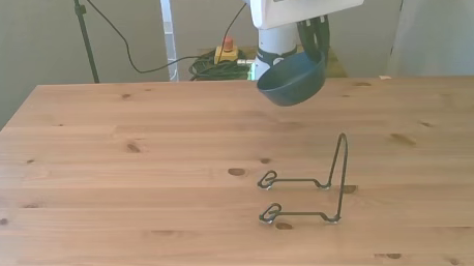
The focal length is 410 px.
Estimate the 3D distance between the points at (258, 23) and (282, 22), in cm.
3.9
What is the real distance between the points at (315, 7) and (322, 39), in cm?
5.6
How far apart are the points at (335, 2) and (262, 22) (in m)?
0.135
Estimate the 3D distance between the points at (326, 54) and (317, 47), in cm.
2.2
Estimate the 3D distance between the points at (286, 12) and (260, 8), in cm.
4.6
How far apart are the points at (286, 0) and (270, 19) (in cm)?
3.9
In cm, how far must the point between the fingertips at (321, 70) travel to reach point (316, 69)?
1.0
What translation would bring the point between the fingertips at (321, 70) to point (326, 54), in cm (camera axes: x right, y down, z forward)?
0.5, -2.7, -1.5
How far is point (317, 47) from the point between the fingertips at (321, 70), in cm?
4.6
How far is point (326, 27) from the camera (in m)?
0.686
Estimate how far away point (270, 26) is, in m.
0.650
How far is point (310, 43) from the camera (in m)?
0.683
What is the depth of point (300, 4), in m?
0.658
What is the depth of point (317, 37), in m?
0.685
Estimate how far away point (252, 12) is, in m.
0.666
